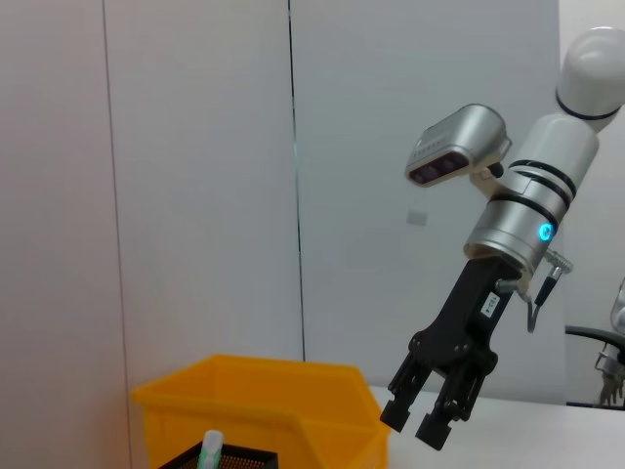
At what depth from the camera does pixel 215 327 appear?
2.558 feet

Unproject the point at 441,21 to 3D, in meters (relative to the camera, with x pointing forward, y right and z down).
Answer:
(0.890, 0.202, -0.320)

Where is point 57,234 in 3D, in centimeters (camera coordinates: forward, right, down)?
(55.9, -23.2, -0.2)

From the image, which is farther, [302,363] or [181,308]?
[181,308]

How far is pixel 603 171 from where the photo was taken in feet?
7.924

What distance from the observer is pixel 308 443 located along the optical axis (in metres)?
0.493

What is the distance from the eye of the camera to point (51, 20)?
22.16 inches

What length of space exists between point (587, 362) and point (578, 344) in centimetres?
6.6

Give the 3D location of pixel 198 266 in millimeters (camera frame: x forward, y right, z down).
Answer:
(751, -135, 37)

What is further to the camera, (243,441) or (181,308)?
(181,308)

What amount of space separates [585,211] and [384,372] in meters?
1.833

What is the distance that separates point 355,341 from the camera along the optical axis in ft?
3.182

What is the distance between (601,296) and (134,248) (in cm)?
227.5

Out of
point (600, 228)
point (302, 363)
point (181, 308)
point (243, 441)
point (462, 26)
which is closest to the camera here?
point (243, 441)

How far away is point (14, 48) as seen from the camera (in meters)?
0.525

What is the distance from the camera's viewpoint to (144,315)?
66.0cm

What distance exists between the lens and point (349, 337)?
974mm

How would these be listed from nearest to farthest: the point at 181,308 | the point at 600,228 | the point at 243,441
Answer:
the point at 243,441, the point at 181,308, the point at 600,228

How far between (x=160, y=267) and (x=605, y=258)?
7.301 feet

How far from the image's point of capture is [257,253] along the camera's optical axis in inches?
34.58

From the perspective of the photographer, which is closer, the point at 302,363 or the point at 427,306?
the point at 302,363

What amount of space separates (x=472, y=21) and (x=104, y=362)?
682 mm

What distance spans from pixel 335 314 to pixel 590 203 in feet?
6.076
